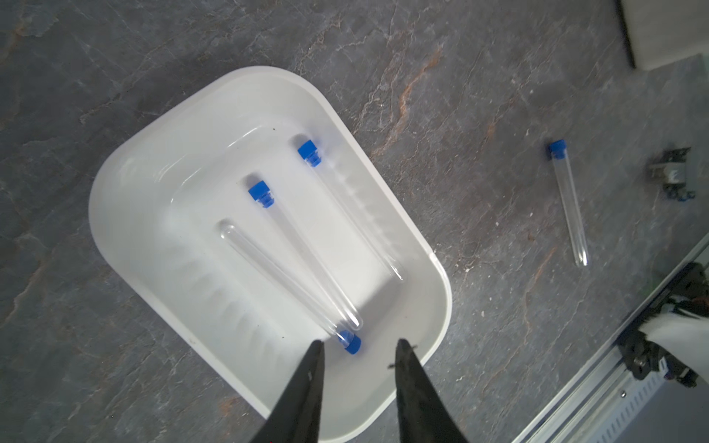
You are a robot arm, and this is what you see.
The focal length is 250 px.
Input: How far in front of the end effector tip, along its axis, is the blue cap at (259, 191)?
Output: Roughly 138 mm.
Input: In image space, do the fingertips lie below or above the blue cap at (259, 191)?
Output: In the frame, the fingertips are below the blue cap at (259, 191).
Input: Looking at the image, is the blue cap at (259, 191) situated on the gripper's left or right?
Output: The blue cap at (259, 191)? left.
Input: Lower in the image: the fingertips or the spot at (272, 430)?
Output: In the image, the spot at (272, 430) appears lower than the fingertips.
